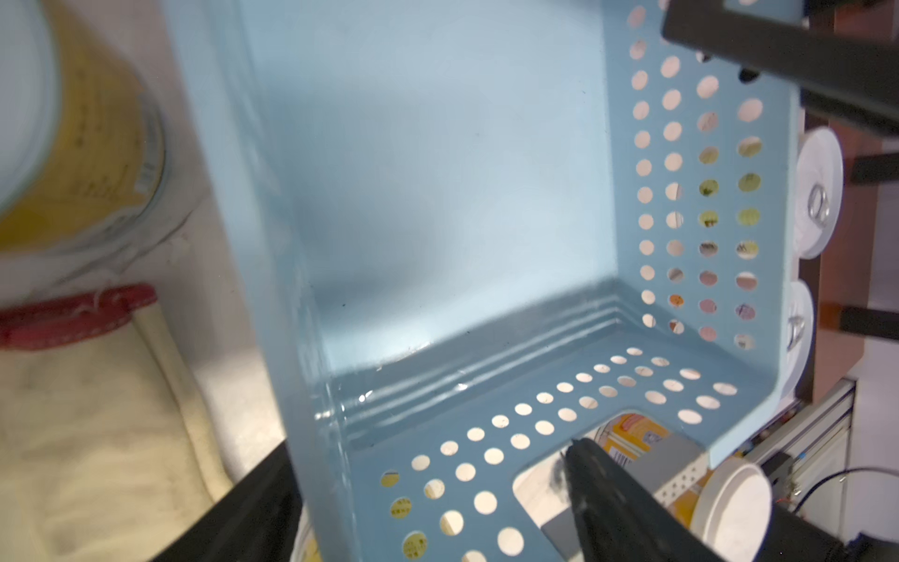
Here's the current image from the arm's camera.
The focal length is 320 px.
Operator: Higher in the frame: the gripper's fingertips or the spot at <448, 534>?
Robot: The gripper's fingertips are higher in the frame.
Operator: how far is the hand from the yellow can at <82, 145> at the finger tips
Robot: Approximately 11.4 centimetres.
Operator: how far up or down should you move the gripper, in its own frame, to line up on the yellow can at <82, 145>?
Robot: The gripper's vertical error to the yellow can at <82, 145>, expressed in its own frame, is 8.1 centimetres up.
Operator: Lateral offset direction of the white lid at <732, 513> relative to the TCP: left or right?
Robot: Should be right.
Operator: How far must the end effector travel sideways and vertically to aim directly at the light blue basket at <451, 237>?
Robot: That's 0.5 centimetres to the right and 3.2 centimetres up.
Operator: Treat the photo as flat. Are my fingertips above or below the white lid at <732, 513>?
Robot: In the photo, the fingertips are above the white lid at <732, 513>.
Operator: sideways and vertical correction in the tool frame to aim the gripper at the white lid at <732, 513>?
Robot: The alignment correction needed for the white lid at <732, 513> in the gripper's own frame is 15.7 centimetres to the right and 9.6 centimetres down.
